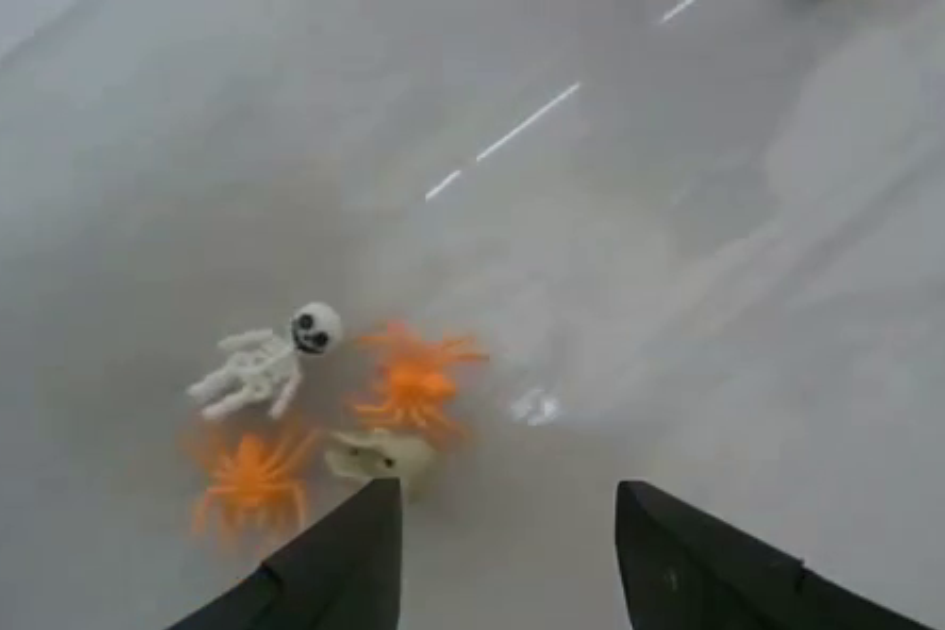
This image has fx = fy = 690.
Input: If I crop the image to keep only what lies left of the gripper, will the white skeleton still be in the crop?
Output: Yes.
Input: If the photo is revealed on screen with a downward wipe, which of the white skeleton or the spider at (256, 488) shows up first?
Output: The white skeleton.
